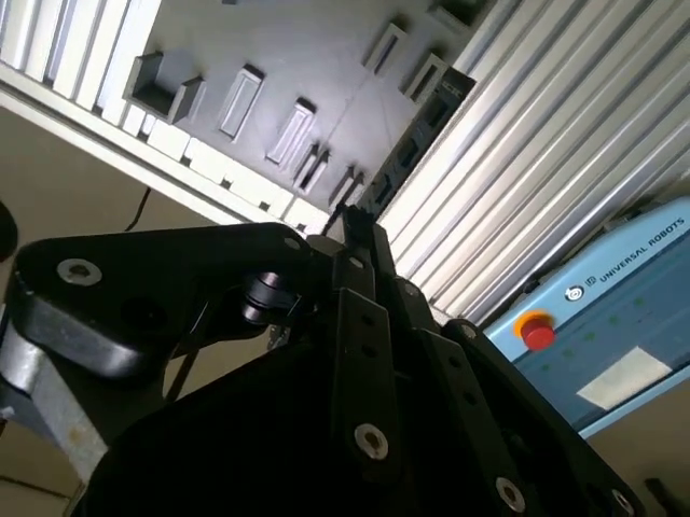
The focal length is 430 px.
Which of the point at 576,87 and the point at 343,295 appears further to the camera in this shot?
the point at 576,87

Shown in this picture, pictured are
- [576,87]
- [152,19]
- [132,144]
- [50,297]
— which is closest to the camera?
[50,297]

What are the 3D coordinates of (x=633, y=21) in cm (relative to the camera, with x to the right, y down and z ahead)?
(21.7, -17.7, 31.6)

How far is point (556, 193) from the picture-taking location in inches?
15.25

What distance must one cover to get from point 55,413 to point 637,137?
435mm

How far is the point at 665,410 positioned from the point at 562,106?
6.744ft

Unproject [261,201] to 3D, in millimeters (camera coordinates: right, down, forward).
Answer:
(-77, -52, 397)

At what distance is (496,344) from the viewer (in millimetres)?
422

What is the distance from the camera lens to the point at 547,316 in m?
0.404

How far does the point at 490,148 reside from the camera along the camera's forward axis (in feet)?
1.208

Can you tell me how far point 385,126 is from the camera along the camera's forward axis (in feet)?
1.152

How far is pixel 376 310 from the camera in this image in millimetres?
98

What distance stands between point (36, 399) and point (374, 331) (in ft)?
0.200

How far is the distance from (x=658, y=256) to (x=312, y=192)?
0.313 metres

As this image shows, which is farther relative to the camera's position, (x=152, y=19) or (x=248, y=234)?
(x=152, y=19)

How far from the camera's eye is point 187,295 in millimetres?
79

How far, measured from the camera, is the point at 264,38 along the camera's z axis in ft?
1.049

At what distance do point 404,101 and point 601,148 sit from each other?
178 millimetres

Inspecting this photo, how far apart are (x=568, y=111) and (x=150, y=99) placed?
333 mm

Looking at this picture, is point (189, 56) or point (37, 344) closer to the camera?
point (37, 344)

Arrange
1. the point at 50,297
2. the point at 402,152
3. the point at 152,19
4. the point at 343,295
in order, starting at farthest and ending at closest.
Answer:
the point at 152,19, the point at 402,152, the point at 343,295, the point at 50,297

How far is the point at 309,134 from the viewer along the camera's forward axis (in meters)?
0.355

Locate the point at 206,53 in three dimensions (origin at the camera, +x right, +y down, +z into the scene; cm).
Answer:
(-10.6, -15.7, 32.5)
